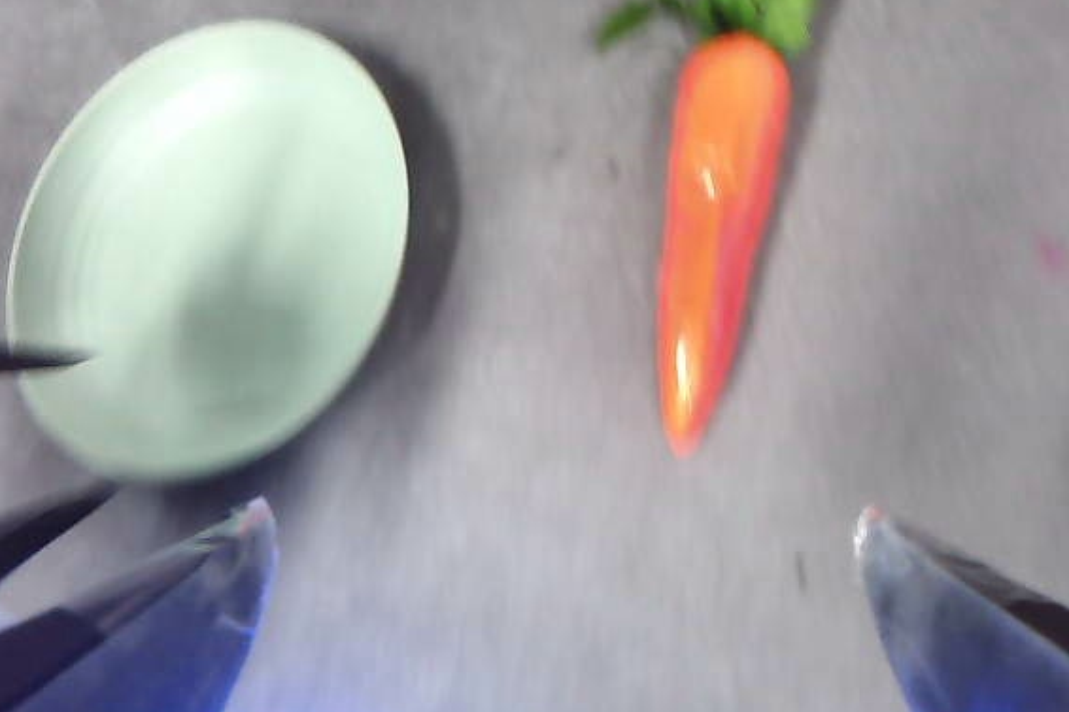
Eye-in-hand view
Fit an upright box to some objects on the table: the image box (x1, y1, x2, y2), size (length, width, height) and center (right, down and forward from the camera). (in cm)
1. light green plate: [8, 21, 408, 480], [19.2, 19.0, 2.4], [-14.4, -4.6, 38.0] cm

